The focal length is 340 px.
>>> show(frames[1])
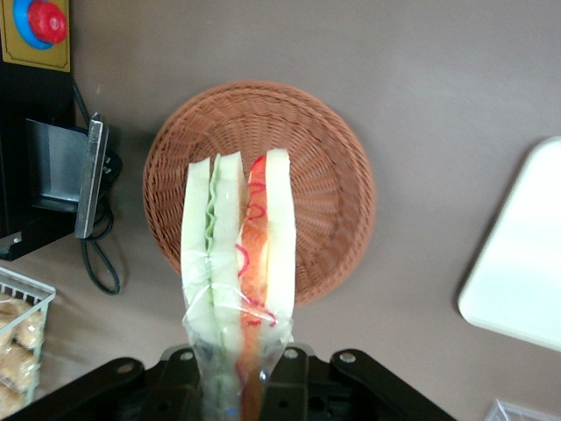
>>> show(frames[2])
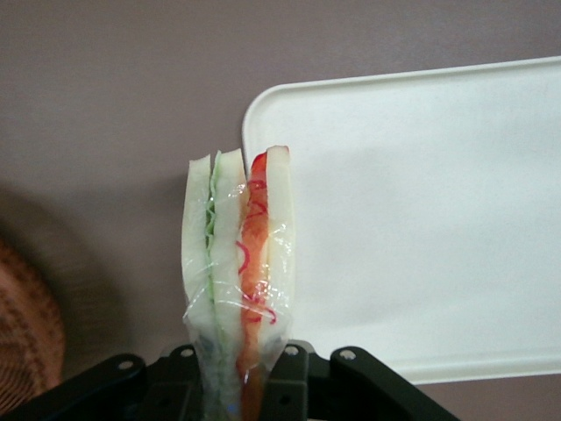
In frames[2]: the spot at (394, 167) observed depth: 0.273 metres
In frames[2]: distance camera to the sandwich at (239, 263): 0.127 metres
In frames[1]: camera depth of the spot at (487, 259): 0.454 metres
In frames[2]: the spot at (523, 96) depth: 0.259 metres
